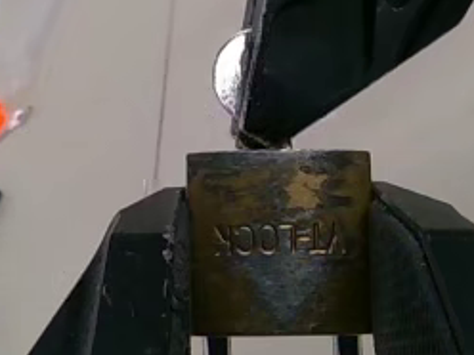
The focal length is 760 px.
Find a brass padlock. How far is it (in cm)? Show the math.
Pixel: (278, 216)
Edge pixels: (280, 151), (280, 334)
Apparent size = 334 - 151 = 183 px
Real size ≈ 2.3 cm
Depth = focal length · real size / apparent size = 760 · 2.3 / 183 = 9.6 cm
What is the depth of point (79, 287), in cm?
7.6
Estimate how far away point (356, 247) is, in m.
0.095
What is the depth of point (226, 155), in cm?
9.6
